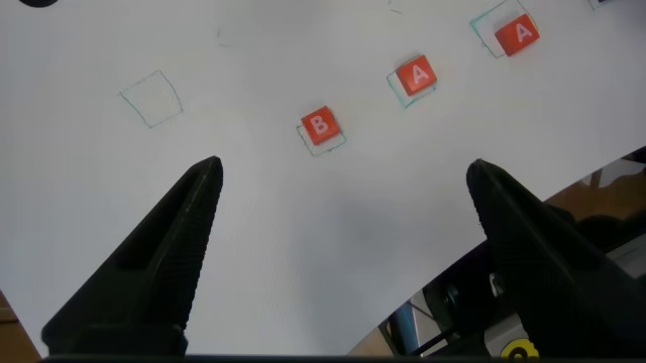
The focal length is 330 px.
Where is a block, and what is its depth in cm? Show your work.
Position in the image: (517, 34)
Opposite edges: (510, 23), (524, 46)
Apparent size = √((524 − 510)² + (46 − 23)²) = 27 px
Physical size ≈ 2.8 cm
Distance = focal length × physical size / apparent size = 330 × 2.8 / 27 = 34.2 cm
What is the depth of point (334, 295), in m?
0.350
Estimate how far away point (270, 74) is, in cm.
34.4
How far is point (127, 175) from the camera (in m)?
0.345
